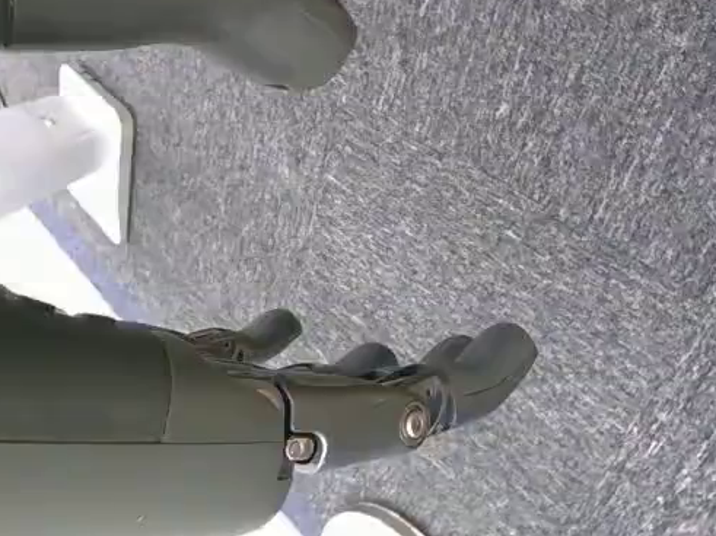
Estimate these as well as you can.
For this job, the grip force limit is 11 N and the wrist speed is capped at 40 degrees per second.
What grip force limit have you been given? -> 11 N
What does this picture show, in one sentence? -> It shows a dark robotic hand with its fingers extended above a grey carpeted floor, with some white objects at the left and bottom edges.
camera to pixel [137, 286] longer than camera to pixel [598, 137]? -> yes
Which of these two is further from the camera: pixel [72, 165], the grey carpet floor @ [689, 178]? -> pixel [72, 165]
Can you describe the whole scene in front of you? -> A dark grey robotic hand with jointed fingers reaches in from the left over a speckled grey carpet, and another smooth dark grey part shows at the top left. White objects sit along the left side, including one with a flat, square-cornered plate, and a rounded white object is partly visible at the bottom. Nothing is being held in the fingers that can be seen.
